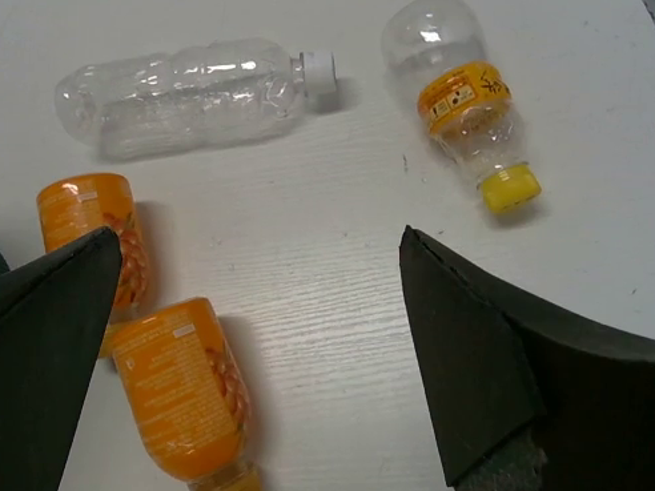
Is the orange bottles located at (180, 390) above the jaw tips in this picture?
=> no
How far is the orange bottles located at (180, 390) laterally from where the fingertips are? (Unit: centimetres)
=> 4.7 cm left
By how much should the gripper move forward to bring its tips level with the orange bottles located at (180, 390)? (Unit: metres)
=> approximately 0.007 m
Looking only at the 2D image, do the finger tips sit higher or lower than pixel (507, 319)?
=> higher
